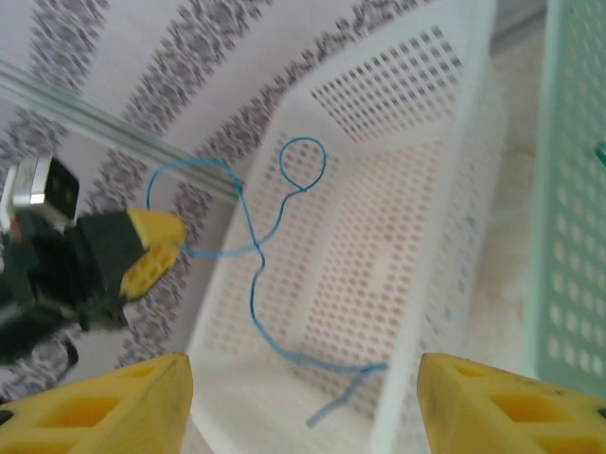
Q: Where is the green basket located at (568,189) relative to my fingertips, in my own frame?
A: 0.132 m right, 0.011 m up, 0.106 m forward
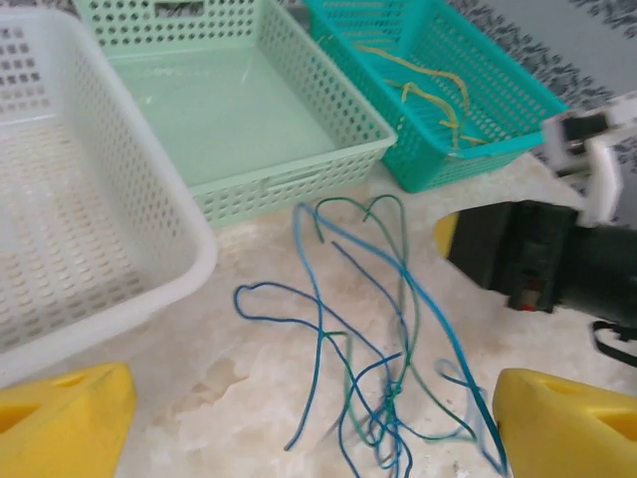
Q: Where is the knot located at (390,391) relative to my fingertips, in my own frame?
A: 0.068 m right, 0.200 m down, 0.185 m forward
